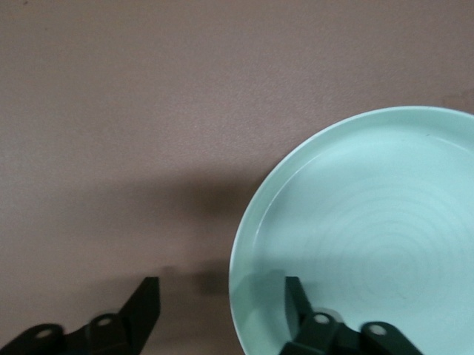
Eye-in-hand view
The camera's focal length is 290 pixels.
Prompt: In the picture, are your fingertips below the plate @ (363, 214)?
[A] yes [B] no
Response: [A]

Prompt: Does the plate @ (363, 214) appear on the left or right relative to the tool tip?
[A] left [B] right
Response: [B]

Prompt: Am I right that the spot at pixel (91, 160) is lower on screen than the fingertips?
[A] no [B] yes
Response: [A]

